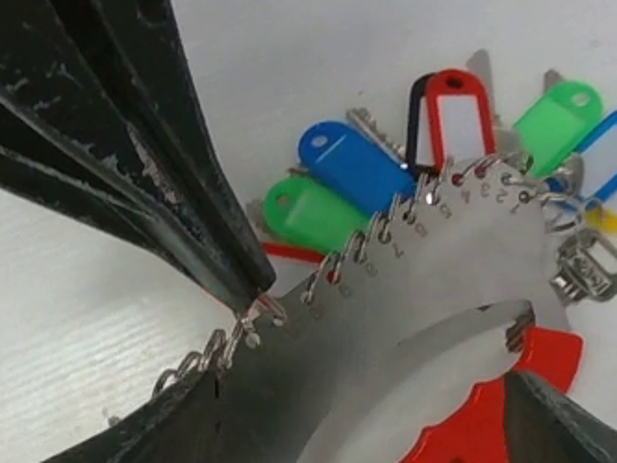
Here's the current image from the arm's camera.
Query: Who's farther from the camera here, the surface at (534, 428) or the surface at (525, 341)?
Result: The surface at (525, 341) lies farther out.
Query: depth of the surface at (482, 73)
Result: 10.6 in.
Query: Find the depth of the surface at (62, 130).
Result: Looks like 5.7 in.
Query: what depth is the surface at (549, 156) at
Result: I'd say 9.9 in.
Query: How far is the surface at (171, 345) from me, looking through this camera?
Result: Close to 9.6 in.
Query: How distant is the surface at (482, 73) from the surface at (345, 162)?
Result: ~2.6 in
